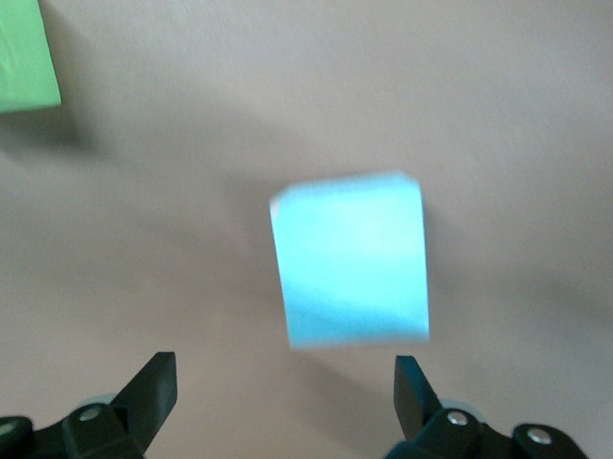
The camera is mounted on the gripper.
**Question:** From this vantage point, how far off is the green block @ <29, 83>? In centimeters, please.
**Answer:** 19.3 cm.

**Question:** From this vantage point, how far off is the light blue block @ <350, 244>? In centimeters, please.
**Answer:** 14.2 cm.

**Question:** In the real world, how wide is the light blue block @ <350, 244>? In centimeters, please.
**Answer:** 5.6 cm.

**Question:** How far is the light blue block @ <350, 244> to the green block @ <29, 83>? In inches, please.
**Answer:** 7.4 in.

